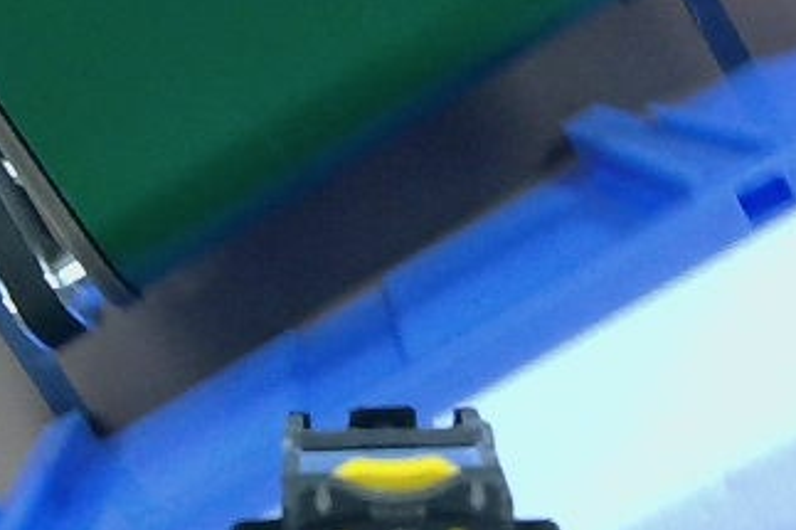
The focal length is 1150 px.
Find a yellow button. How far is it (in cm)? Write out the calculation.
Position in the image: (388, 477)
Edge pixels: (336, 475), (454, 475)
Span in pixels = 454 - 336 = 118 px
Physical span ~ 1.5 cm
Distance = focal length * physical span / span in pixels = 1150 * 1.5 / 118 = 14.6 cm
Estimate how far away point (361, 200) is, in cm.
36.4
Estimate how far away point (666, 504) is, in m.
0.366
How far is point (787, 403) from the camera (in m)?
0.362
